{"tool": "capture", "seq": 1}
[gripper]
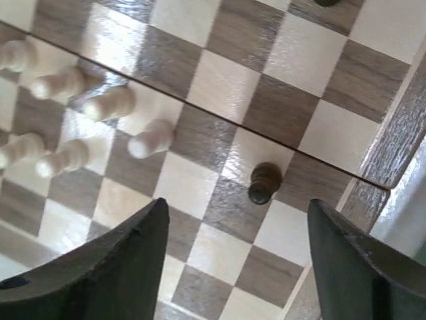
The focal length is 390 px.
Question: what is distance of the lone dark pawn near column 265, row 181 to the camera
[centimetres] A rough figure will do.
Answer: 18 cm

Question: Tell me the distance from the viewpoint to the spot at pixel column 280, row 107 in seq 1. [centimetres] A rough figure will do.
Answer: 19 cm

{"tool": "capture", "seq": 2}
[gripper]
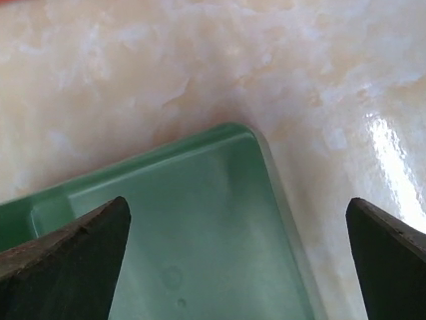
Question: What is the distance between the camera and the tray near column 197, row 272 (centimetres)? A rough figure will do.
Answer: 26 cm

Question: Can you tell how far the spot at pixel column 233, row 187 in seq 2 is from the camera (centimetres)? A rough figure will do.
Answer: 25 cm

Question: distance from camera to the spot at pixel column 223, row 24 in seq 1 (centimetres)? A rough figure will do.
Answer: 19 cm

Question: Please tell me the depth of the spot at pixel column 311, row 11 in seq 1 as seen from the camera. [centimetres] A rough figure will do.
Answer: 17 cm

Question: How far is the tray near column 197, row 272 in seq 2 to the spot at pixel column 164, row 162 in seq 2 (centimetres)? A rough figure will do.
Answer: 8 cm

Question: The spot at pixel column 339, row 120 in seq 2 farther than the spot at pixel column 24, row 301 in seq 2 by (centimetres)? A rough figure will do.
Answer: 15 cm

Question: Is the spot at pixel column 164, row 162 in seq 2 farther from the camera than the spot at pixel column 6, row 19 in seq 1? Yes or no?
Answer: yes

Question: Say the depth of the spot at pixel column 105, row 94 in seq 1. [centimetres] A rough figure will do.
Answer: 19 cm

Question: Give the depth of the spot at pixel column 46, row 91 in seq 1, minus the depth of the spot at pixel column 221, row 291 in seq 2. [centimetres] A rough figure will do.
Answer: -7 cm

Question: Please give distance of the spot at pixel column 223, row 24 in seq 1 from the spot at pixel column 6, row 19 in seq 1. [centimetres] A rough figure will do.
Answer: 12 cm

